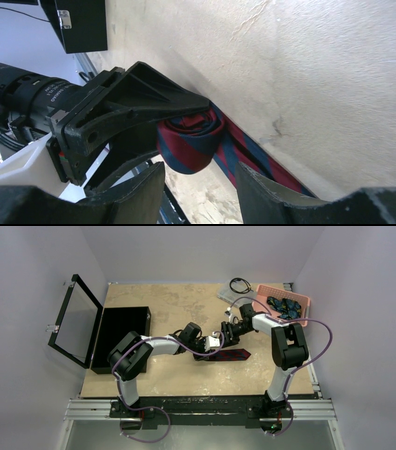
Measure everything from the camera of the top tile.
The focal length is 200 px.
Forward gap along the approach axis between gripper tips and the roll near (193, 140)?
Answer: 0.029 m
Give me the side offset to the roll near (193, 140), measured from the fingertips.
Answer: Left by 0.004 m
